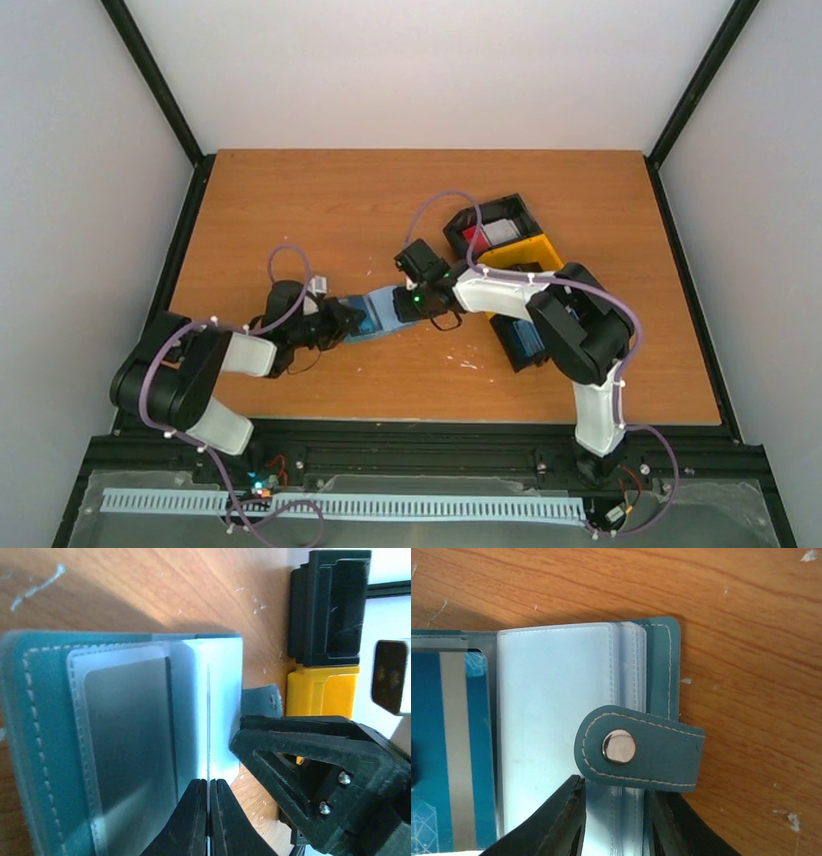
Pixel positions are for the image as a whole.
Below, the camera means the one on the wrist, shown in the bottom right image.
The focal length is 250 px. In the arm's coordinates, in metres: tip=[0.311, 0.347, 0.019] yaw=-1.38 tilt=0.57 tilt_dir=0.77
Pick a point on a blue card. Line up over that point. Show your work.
Blue card: at (449, 753)
Going straight down, the gripper lands at: (620, 786)
Offset right in the image ≈ -0.064 m
Offset up in the image ≈ 0.013 m
Image right, in the arm's axes = (cos(yaw), sin(yaw)) = (cos(-1.38), sin(-1.38)) = (0.190, -0.982)
Image up, in the arm's axes = (-sin(yaw), cos(yaw)) = (0.982, 0.190)
Move = offset right × image right + offset up × image up = -0.064 × (0.190, -0.982) + 0.013 × (0.982, 0.190) = (0.001, 0.065) m
Goal = tip + move = (0.311, 0.347) + (0.001, 0.065) = (0.312, 0.412) m
Length of the move = √(0.001² + 0.065²) = 0.065 m
Already lined up (within 0.02 m)? 0.065 ≥ 0.02, so no
